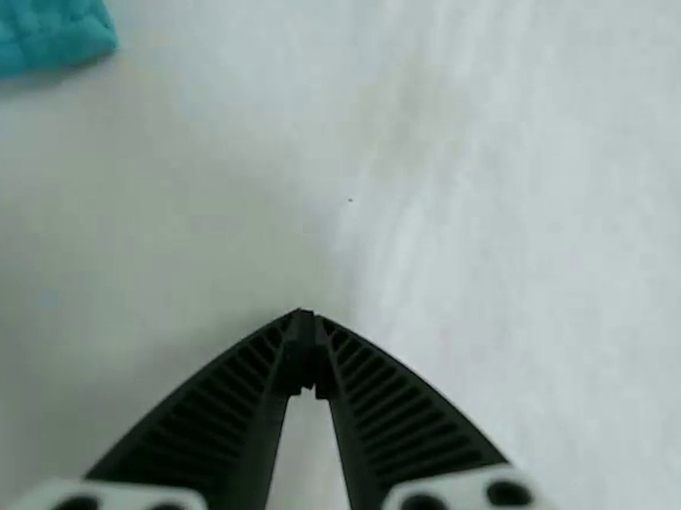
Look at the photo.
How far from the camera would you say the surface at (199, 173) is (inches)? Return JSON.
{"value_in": 5.3}
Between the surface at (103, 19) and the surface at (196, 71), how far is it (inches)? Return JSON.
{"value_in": 0.9}
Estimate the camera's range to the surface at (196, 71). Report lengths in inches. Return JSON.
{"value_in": 5.2}
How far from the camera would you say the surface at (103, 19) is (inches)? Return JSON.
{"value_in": 4.9}
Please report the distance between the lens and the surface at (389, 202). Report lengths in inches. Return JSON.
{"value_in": 5.1}
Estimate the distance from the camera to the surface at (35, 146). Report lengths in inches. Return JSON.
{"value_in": 5.5}
